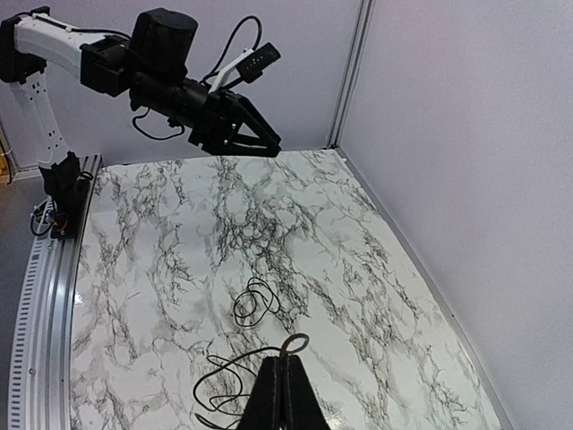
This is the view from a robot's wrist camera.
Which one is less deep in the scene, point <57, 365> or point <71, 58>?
Point <71, 58> is in front.
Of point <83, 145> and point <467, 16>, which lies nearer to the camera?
Point <467, 16>.
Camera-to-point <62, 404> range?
It's 333 mm away.
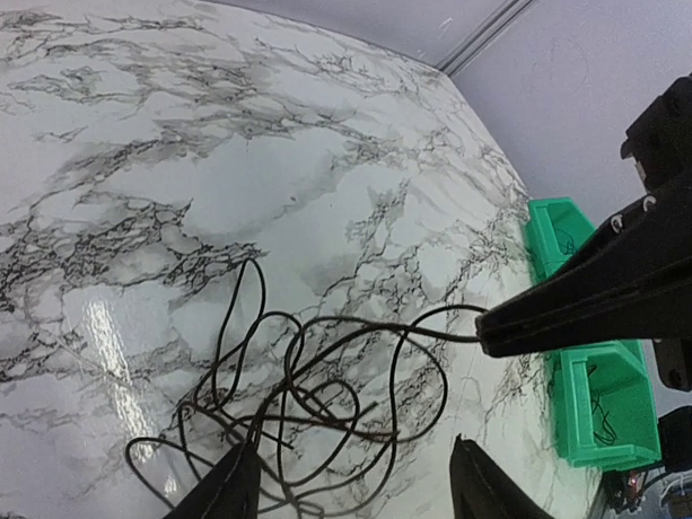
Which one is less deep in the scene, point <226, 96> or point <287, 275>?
Point <287, 275> is in front.
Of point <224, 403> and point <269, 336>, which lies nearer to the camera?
Point <224, 403>.
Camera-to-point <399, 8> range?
It's 521 mm away.
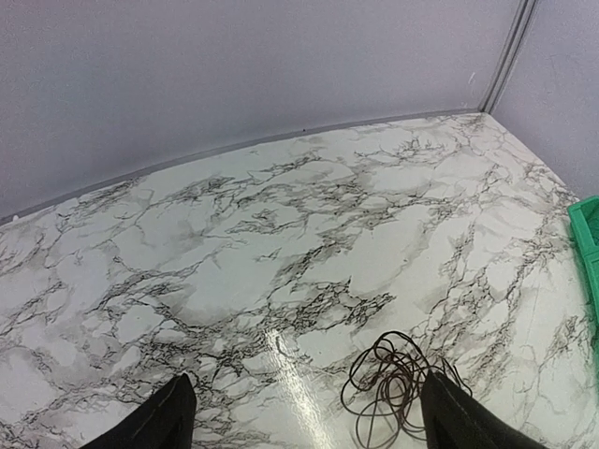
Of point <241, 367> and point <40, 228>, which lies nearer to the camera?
Point <241, 367>.
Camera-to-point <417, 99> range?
It's 621 mm away.
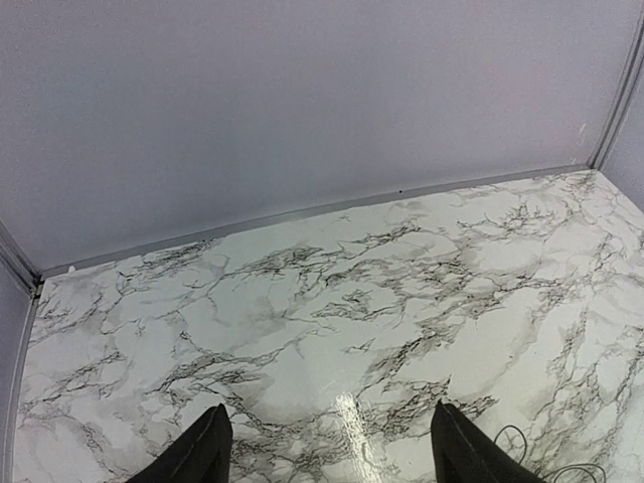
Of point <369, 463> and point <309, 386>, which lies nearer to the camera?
Point <369, 463>.
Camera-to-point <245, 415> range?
It's 292 mm away.
